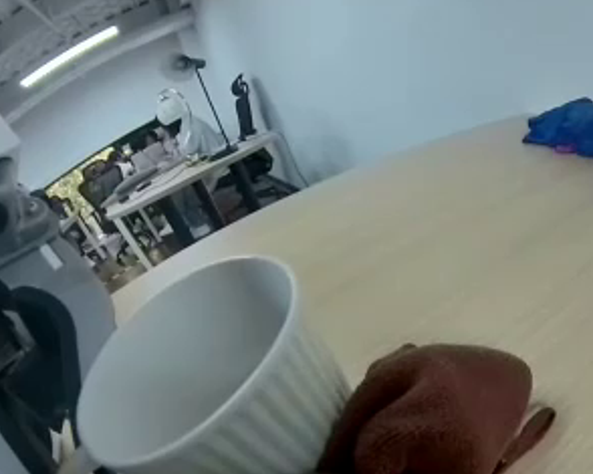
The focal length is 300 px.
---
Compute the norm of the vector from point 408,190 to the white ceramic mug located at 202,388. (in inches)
14.3 inches

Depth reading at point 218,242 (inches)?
19.1 inches

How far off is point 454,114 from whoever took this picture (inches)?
36.1 inches

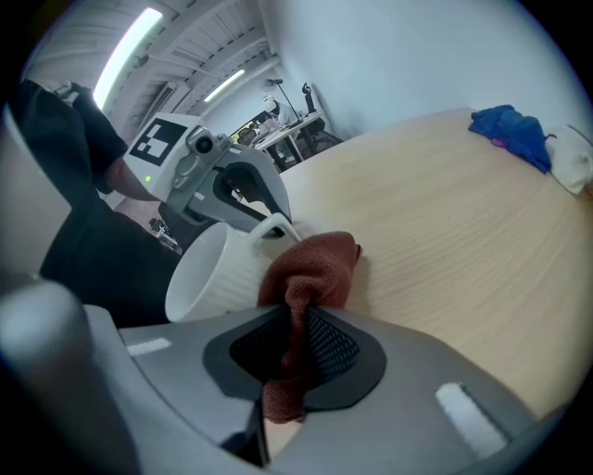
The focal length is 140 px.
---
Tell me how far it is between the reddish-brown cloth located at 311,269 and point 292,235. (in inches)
1.5 inches

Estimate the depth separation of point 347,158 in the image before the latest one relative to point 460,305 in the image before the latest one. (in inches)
63.3 inches

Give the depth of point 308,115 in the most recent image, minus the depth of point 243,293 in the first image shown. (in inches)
43.6 inches

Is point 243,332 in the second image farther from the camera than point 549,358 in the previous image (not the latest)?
Nope

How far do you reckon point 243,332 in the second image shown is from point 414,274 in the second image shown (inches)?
5.8 inches

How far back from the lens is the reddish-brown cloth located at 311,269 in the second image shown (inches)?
4.5 inches

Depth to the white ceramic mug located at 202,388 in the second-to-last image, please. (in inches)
5.0 inches

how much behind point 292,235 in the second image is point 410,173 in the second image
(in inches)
1.9 inches

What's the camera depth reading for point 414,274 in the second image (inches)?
4.3 inches

